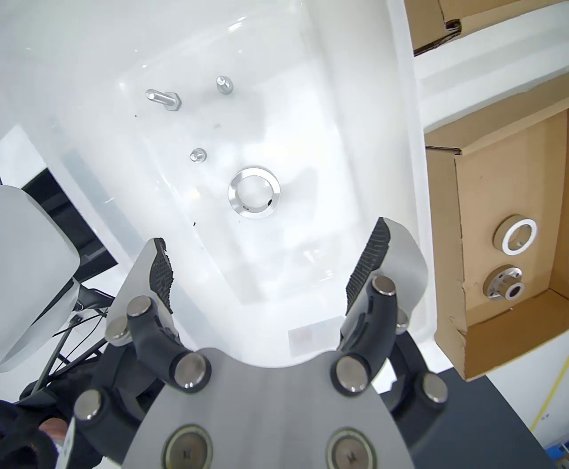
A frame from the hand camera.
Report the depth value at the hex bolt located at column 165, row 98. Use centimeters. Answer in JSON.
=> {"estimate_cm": 16.8}
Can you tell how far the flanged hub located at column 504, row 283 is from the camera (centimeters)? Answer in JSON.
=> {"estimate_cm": 26.4}
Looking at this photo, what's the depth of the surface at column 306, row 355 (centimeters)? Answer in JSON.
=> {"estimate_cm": 19.9}
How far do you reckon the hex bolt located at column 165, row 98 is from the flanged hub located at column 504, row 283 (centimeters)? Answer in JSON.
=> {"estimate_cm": 44.8}
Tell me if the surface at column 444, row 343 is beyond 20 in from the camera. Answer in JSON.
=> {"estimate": false}
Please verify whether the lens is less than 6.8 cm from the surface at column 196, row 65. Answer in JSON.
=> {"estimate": false}
